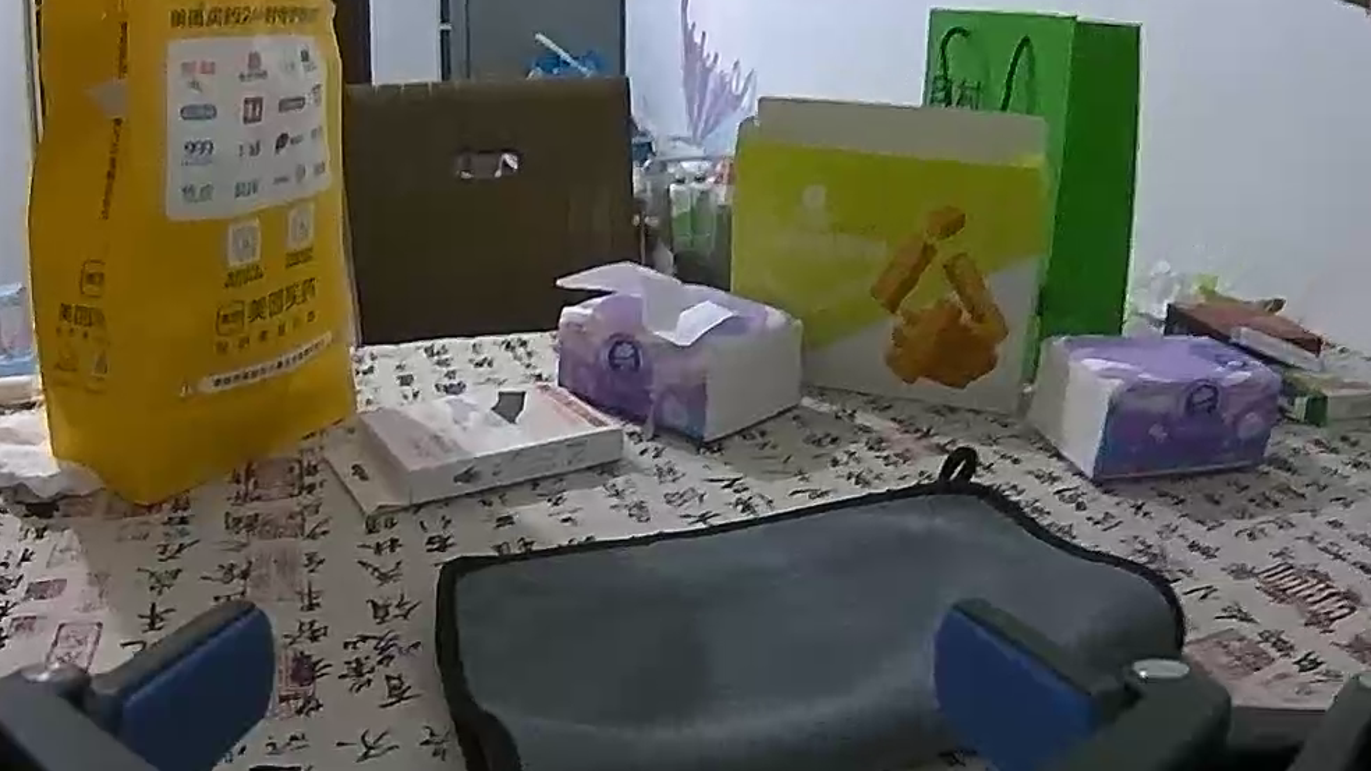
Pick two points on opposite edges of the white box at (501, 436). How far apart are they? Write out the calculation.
Real size ≈ 16.0 cm
Endpoints: (335, 467), (606, 417)
Apparent size = √((606 − 335)² + (467 − 417)²) = 276 px
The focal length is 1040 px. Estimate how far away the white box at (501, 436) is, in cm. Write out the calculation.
Depth = focal length × real size / apparent size = 1040 × 16.0 / 276 = 60.3 cm
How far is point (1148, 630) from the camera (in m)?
0.369
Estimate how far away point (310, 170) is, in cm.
55.9
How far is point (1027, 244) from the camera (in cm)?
62.2
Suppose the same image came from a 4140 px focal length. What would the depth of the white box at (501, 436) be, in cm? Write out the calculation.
Depth = focal length × real size / apparent size = 4140 × 16.0 / 276 = 240.0 cm
